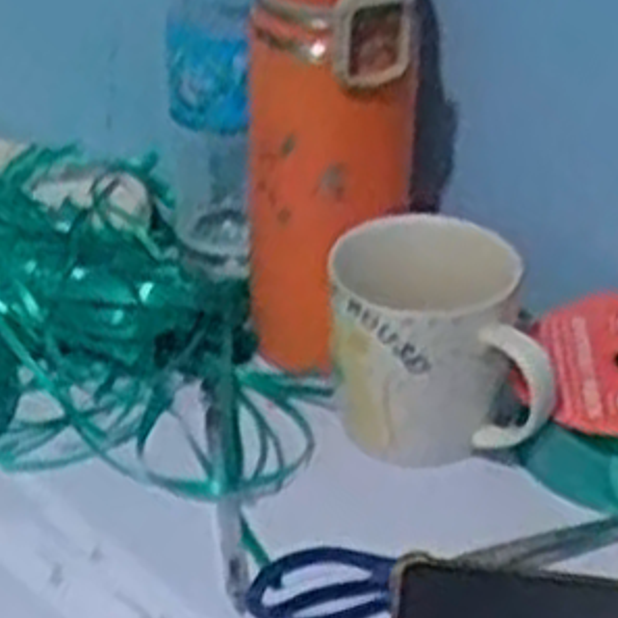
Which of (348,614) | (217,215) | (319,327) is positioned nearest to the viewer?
(348,614)

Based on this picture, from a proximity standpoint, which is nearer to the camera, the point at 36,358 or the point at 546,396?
the point at 546,396

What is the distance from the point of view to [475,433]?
689mm

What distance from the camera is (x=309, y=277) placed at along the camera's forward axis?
737 mm

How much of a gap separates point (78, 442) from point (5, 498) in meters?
0.046

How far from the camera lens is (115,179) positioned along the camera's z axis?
2.812 ft

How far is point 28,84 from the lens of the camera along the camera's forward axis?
0.924 metres

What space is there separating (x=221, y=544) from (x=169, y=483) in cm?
5.1

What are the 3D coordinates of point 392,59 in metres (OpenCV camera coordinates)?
(0.037, -0.110, 0.674)

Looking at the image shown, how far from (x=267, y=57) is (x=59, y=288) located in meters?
0.165

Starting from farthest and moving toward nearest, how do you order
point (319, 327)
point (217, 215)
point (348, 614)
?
point (217, 215), point (319, 327), point (348, 614)

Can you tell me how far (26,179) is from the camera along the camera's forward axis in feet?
2.803

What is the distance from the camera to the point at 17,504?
2.198 feet

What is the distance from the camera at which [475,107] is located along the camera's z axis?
73.7 centimetres

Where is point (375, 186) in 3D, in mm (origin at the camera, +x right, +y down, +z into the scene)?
(31, -56, 701)

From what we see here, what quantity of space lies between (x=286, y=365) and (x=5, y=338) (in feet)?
0.462

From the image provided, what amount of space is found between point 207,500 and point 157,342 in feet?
0.333

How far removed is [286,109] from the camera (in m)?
0.689

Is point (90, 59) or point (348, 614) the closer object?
point (348, 614)

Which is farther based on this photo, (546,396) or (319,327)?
(319,327)

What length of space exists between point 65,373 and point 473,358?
8.21 inches

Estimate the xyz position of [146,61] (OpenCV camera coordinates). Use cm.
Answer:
(-9.1, -13.9, 85.4)

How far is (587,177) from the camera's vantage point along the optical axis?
71.5cm
